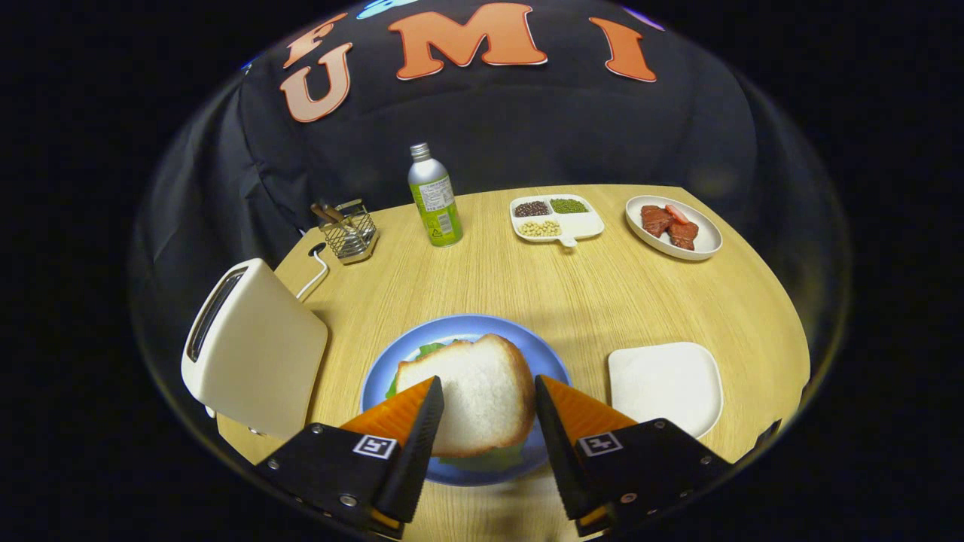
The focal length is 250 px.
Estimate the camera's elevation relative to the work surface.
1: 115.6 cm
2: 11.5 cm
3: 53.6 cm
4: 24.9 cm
4: 24.9 cm
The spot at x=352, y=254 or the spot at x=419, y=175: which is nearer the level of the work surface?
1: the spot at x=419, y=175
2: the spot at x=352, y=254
2: the spot at x=352, y=254
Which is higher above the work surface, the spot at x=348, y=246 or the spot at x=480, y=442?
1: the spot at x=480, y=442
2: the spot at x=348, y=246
1: the spot at x=480, y=442
